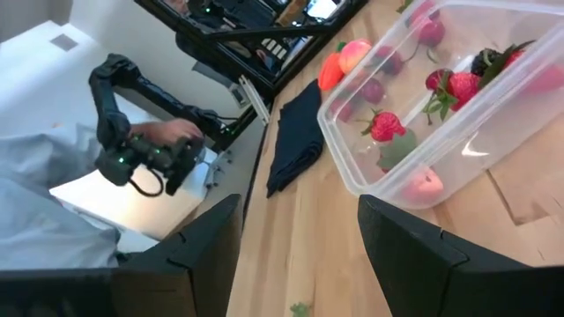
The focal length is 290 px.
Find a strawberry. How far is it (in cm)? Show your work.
Position in the image: (384, 127)
Endpoints: (372, 121), (403, 135)
Span in pixels = √((403 − 372)² + (135 − 121)²) = 34 px
Real span ≈ 3.2 cm
Distance = focal length × real span / span in pixels = 290 × 3.2 / 34 = 27.3 cm
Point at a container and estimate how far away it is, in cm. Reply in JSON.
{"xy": [464, 142], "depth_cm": 18.1}
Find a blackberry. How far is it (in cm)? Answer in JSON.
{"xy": [480, 66], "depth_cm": 22.7}
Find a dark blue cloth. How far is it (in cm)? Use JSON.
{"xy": [298, 150], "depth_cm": 46.2}
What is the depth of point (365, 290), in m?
0.24
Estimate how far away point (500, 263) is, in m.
0.06
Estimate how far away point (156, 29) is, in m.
3.70
